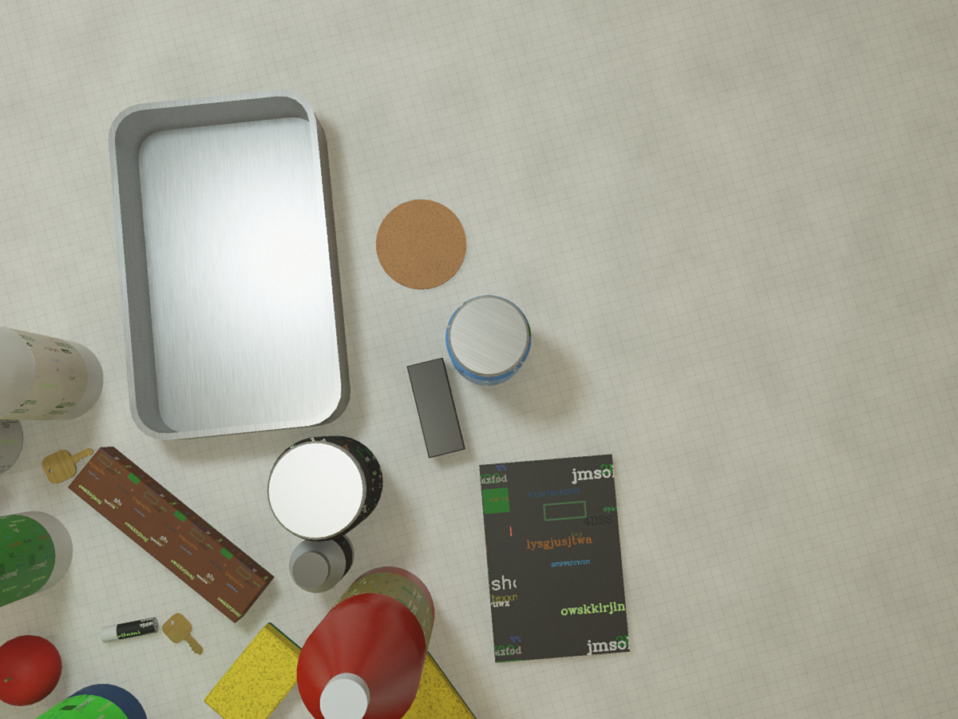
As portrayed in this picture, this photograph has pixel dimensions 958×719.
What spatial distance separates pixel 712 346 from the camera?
3.199ft

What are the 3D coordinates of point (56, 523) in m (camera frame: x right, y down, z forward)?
(-0.394, 0.153, 0.953)

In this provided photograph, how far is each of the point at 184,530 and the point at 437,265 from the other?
0.34m

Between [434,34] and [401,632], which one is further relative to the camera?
[434,34]

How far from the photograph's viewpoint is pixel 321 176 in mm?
919

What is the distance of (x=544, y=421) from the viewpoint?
0.97 m

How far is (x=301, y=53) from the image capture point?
0.99m

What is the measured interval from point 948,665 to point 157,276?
2.723 ft

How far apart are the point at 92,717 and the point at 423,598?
296mm

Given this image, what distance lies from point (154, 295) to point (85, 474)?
0.18 metres

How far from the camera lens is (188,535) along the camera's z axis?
3.046 ft

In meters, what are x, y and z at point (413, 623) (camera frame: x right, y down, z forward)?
(-0.050, 0.200, 0.777)

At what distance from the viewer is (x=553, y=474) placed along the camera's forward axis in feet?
3.14

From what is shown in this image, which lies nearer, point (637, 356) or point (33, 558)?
point (33, 558)

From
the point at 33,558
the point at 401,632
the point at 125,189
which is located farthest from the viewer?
the point at 125,189

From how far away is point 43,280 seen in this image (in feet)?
3.22

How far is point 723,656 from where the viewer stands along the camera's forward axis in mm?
956
